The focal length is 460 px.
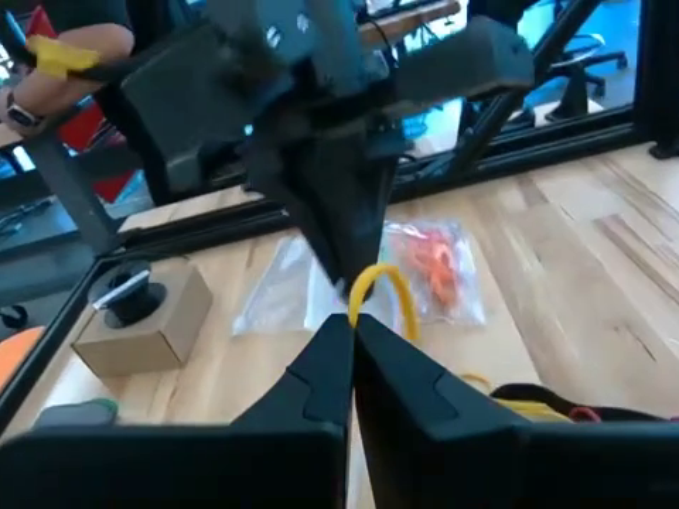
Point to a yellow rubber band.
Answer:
[386, 289]

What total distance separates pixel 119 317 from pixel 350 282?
0.316 meters

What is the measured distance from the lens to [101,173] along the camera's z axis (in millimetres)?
1812

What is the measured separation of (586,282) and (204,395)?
1.133ft

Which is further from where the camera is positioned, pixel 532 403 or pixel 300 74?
pixel 532 403

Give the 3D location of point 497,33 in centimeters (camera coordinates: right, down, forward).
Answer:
(5.0, -7.1, 14.9)

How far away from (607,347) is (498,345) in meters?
0.074

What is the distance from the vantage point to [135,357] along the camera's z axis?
43.7 centimetres

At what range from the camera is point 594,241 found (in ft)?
1.427

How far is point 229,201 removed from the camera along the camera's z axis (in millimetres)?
721

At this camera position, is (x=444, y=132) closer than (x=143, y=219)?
Yes

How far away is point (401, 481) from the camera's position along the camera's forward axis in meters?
0.070

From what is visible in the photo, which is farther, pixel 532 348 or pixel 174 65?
pixel 532 348

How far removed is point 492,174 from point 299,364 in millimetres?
539

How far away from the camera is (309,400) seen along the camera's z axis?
0.064m

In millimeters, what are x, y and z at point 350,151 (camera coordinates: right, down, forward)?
(4, -43, 191)

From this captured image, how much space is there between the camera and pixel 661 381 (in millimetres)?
310

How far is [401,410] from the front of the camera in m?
0.068
